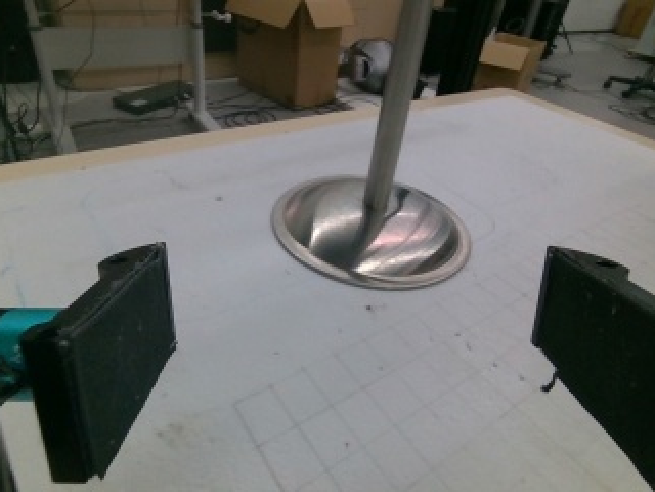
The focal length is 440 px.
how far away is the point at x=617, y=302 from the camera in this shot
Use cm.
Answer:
7.4 cm
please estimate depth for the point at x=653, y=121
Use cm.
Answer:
265.8 cm
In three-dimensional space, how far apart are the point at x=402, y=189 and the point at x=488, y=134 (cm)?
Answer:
21.4 cm
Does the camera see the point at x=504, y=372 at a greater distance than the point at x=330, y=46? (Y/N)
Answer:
N
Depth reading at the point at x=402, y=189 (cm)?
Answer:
37.4 cm
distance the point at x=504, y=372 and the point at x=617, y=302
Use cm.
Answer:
18.1 cm
